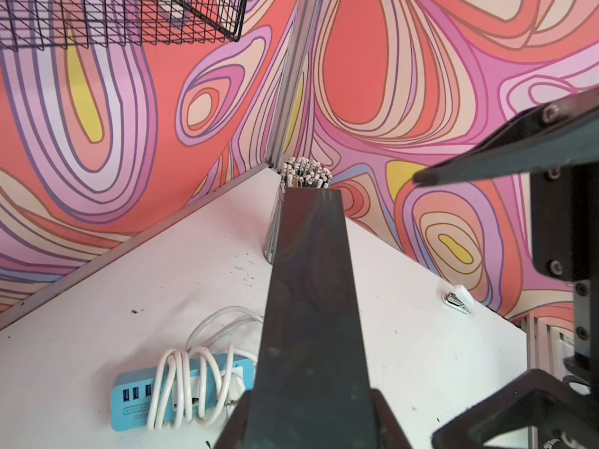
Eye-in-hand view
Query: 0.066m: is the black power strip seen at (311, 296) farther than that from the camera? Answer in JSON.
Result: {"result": true}
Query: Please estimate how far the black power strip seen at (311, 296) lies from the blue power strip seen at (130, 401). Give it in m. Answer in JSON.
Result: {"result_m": 0.354}
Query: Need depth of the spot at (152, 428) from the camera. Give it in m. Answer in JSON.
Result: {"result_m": 0.354}
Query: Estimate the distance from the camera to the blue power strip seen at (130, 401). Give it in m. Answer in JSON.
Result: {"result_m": 0.355}
